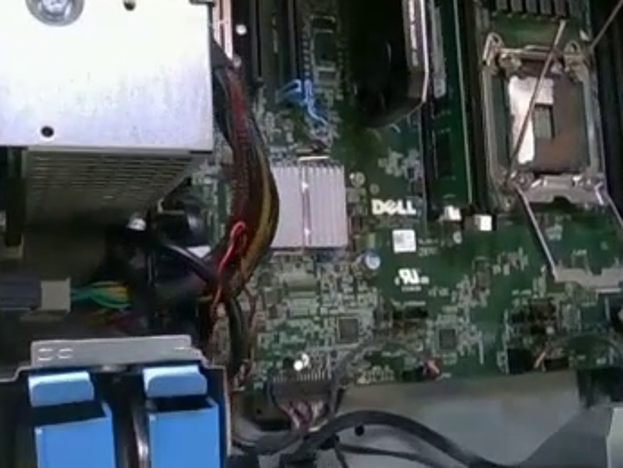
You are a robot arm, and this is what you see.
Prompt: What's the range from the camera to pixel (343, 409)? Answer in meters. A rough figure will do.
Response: ~0.37 meters.

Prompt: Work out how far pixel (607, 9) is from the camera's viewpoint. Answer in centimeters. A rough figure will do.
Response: ~46 centimeters.

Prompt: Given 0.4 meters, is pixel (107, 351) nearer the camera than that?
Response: Yes.

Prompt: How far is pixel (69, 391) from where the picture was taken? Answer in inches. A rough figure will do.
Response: ~7 inches.

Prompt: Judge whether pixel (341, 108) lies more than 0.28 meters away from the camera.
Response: Yes.

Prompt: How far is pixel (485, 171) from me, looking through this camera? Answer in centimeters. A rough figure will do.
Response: ~41 centimeters.

